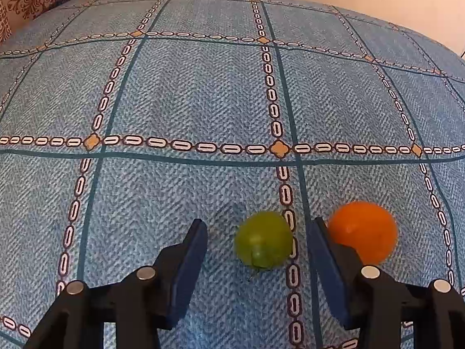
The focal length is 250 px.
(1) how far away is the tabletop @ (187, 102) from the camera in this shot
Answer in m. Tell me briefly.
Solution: The tabletop @ (187, 102) has a depth from the camera of 0.172 m.
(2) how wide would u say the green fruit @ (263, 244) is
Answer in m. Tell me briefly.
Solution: The real width of the green fruit @ (263, 244) is roughly 0.028 m.
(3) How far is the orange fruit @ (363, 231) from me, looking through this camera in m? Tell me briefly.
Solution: Relative to the camera, the orange fruit @ (363, 231) sits at a depth of 0.116 m.
